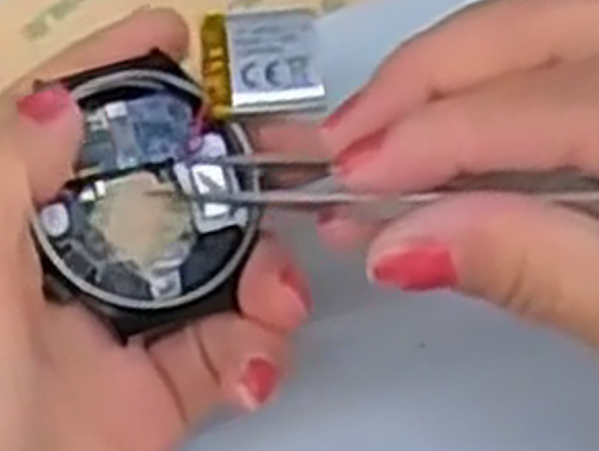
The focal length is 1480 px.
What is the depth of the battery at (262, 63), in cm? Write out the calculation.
Endpoints: (200, 64), (319, 64)
True size ~ 2.2 cm
Size in the image = 319 - 200 = 119 px
Distance = focal length * true size / size in the image = 1480 * 2.2 / 119 = 27.4 cm
